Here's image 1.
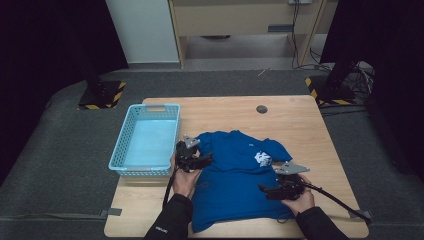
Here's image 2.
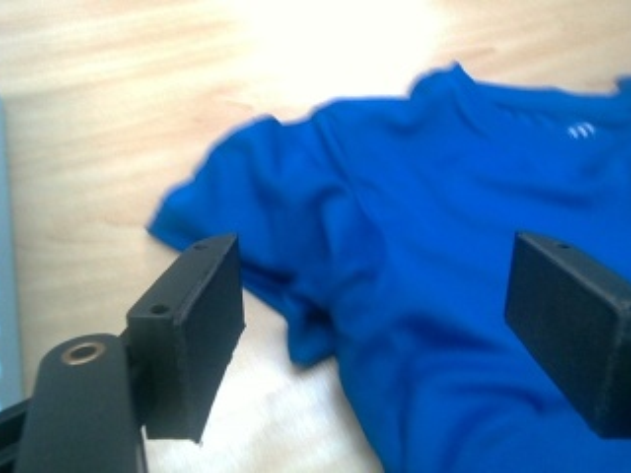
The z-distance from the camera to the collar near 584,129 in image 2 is 9.4 in.
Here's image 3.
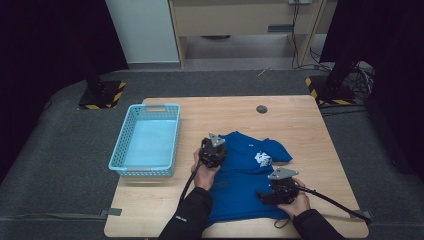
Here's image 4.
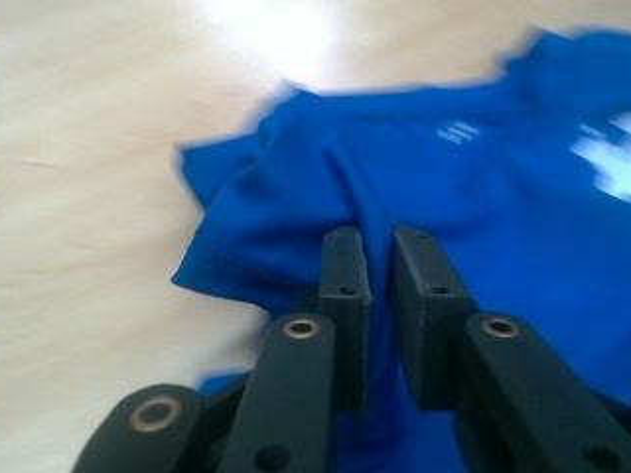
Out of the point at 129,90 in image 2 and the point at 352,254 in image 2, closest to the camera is the point at 352,254 in image 2.
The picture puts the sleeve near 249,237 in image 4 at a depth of 4.6 in.
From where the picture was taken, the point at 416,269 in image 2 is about 7.4 in away.
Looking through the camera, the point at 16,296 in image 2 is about 6.8 in away.
